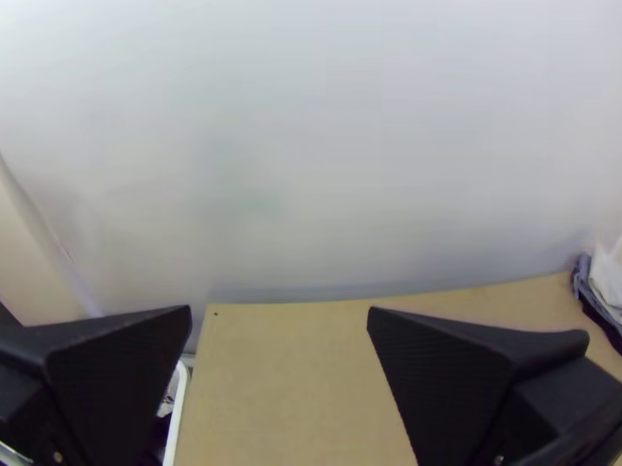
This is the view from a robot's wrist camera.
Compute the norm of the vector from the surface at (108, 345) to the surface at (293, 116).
approx 44.3cm
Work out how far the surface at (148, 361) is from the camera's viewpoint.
The surface at (148, 361) sits about 6.9cm away.
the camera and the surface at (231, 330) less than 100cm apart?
yep
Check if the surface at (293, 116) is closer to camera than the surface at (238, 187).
yep
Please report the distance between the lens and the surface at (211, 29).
About 33.5cm.
